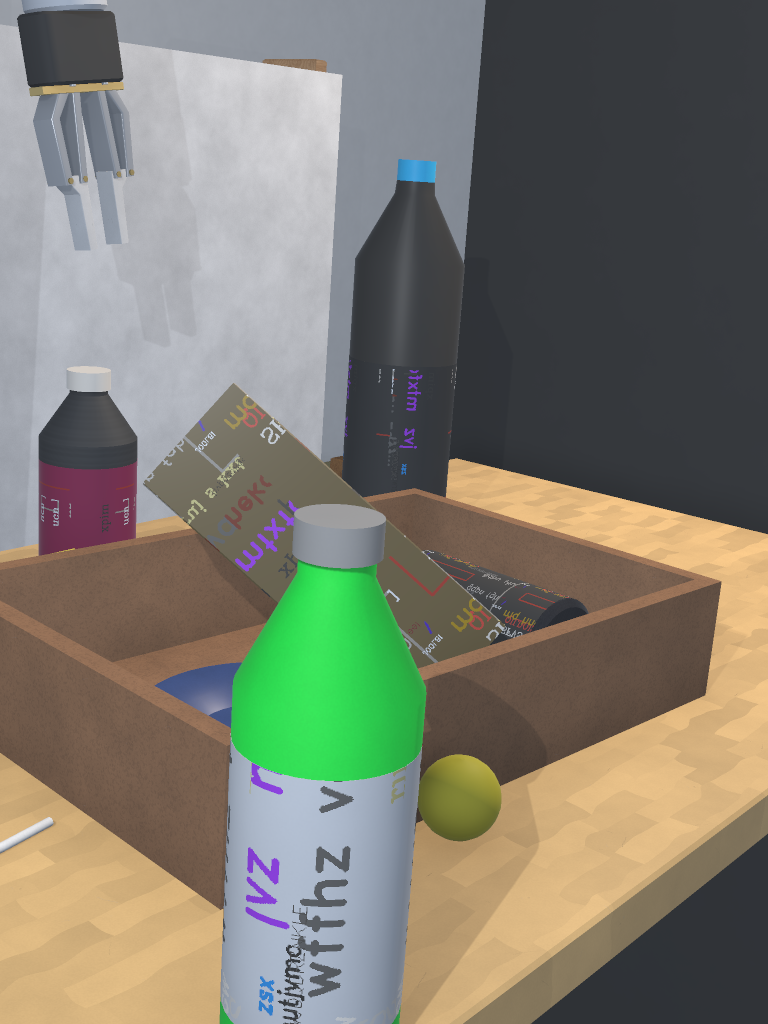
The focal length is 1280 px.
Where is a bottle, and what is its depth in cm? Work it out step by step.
Location: (323, 791)
Endpoints: (229, 761), (419, 770)
Size in pixels = sqrt((419 - 229)^2 + (770 - 761)^2) = 190 px
True size: about 6.3 cm
Distance = focal length * true size / size in pixels = 1280 * 6.3 / 190 = 42.4 cm
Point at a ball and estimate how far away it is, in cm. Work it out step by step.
Location: (459, 797)
Endpoints: (460, 755), (460, 840)
Size in pixels = 840 - 755 = 85 px
True size: about 3.8 cm
Distance = focal length * true size / size in pixels = 1280 * 3.8 / 85 = 57.2 cm
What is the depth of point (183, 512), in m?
0.656
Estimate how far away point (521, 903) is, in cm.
55.5
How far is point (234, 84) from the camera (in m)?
1.341
